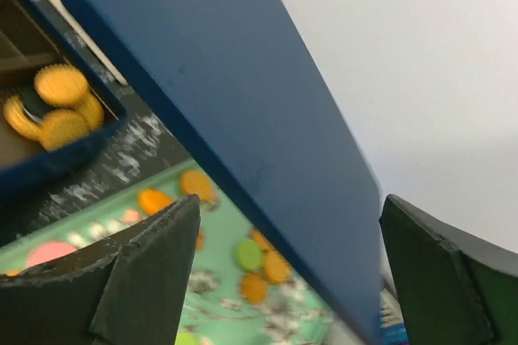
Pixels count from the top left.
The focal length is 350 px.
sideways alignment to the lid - left: 5.4 cm
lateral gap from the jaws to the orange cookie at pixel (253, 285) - left: 4.9 cm
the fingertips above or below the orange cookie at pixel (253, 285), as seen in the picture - above
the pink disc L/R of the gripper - left
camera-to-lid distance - 19.6 cm
